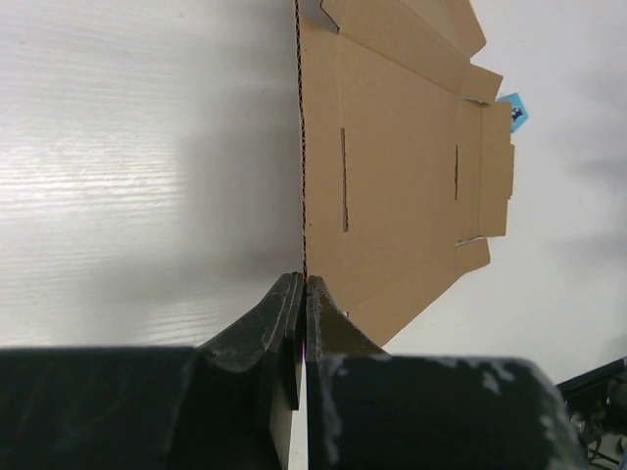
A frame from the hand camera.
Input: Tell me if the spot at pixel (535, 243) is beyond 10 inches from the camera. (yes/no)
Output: yes
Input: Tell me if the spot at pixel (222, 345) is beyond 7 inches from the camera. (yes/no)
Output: no
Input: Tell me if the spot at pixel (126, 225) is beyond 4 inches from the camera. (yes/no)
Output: yes
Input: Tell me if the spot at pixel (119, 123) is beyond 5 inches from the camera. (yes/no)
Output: yes
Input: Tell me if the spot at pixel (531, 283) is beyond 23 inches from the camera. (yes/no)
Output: no
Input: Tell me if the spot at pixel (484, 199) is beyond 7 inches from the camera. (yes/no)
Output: yes
